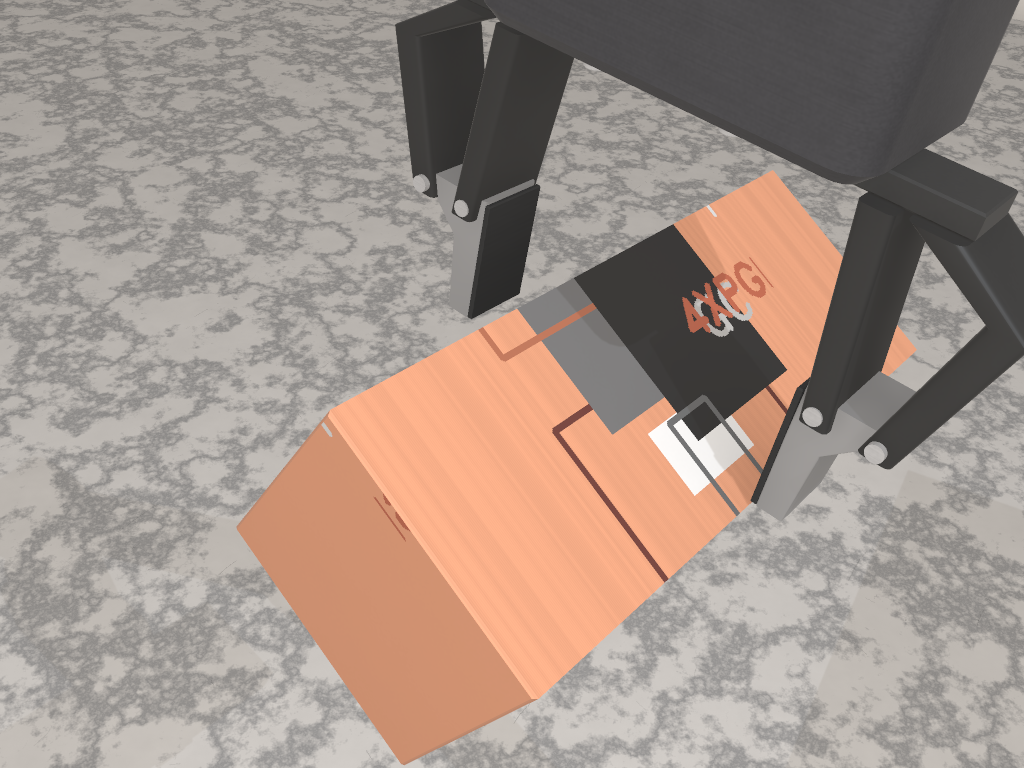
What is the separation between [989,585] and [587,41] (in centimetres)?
127.9

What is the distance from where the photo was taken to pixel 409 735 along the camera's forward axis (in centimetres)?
24.9

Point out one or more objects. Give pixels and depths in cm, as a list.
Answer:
- box [548,468]: 23.9 cm

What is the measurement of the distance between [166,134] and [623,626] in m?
1.507

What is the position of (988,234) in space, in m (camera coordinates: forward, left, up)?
(0.209, -0.091, 0.028)

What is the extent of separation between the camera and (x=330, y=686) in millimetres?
1163

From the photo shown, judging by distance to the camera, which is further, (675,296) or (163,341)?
(163,341)

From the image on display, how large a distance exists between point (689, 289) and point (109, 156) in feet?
6.796

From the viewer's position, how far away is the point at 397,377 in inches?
9.07

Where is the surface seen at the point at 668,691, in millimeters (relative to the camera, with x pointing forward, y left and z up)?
(1178, -168, -330)

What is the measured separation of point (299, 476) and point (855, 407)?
12.1 cm

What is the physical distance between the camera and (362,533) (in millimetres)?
228

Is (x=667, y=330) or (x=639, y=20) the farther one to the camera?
(x=667, y=330)

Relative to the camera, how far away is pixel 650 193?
2121 millimetres

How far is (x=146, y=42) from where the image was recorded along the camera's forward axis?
2639mm

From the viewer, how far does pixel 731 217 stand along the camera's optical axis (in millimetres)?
315

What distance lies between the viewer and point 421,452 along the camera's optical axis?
225 millimetres

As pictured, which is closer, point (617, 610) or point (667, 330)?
point (617, 610)
